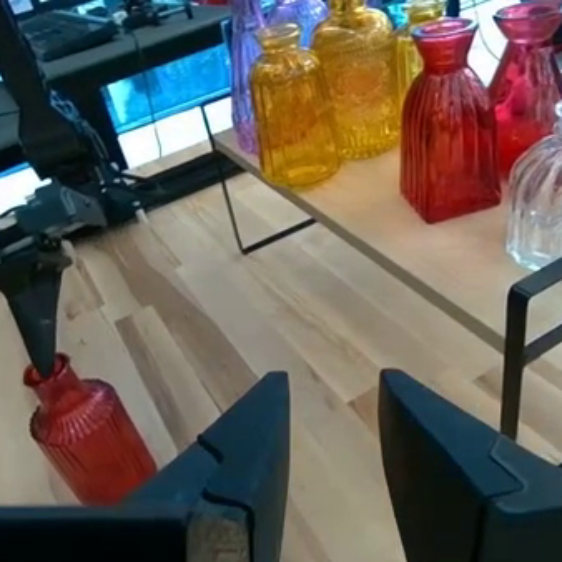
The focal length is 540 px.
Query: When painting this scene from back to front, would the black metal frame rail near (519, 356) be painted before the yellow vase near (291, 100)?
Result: No
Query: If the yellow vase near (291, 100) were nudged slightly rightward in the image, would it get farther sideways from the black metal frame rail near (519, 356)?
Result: No
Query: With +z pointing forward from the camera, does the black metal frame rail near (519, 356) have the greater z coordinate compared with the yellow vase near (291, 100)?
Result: No
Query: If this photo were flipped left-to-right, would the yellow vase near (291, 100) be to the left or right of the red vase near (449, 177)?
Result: Right
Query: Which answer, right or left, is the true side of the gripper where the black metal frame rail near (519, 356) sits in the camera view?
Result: Right
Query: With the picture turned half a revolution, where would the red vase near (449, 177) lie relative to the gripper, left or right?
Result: Left
